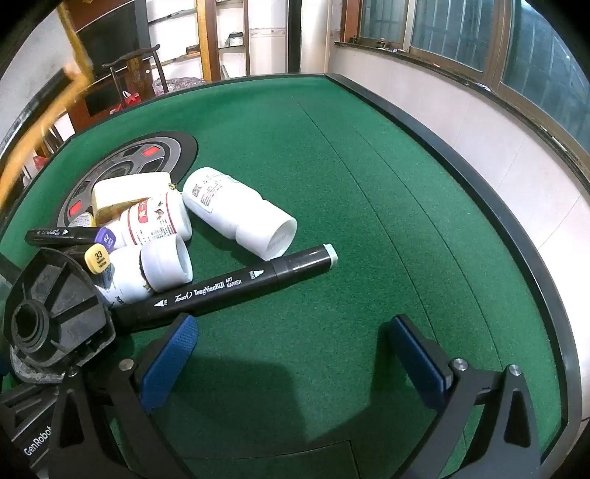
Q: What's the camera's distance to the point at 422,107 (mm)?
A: approximately 872 mm
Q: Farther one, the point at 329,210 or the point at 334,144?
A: the point at 334,144
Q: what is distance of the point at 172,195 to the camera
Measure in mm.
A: approximately 112 mm
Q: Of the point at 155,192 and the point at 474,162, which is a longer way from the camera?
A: the point at 474,162
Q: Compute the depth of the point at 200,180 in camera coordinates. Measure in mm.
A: approximately 120 mm
